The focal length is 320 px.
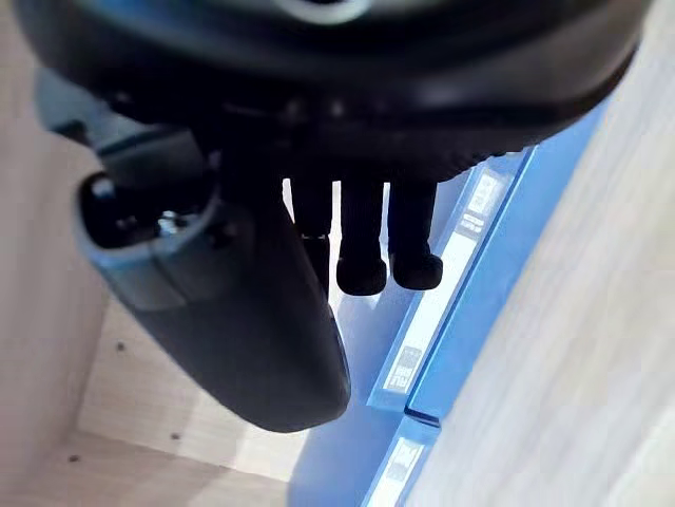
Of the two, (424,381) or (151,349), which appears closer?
(424,381)

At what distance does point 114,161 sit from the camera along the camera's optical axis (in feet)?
0.160

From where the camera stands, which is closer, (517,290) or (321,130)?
(321,130)

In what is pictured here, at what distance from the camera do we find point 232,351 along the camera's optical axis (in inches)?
2.70

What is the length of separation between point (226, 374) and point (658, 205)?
234 millimetres

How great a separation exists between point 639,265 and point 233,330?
21.5 cm

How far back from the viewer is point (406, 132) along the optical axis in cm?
5.5

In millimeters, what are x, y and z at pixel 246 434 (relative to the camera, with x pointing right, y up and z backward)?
(-139, -260, -461)

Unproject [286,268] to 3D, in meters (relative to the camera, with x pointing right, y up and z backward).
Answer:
(-0.011, -0.003, -0.065)

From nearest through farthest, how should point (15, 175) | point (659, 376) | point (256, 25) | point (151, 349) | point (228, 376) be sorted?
point (256, 25), point (228, 376), point (659, 376), point (15, 175), point (151, 349)

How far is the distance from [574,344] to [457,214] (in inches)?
4.43

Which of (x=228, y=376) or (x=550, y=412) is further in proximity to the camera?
(x=550, y=412)

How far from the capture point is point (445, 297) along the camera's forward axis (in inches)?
10.05

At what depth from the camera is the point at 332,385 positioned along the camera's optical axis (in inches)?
3.62

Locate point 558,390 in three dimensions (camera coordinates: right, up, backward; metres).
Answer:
(0.132, -0.083, -0.195)

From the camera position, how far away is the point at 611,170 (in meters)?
0.207

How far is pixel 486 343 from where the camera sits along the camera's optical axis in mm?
257

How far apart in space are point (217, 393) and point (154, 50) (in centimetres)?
7.2

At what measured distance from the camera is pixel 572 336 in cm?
19.6

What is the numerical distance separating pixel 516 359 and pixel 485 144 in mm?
214

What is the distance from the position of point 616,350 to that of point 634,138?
0.433ft

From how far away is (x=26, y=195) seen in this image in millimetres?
255

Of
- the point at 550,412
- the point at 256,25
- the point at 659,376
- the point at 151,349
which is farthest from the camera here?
the point at 151,349
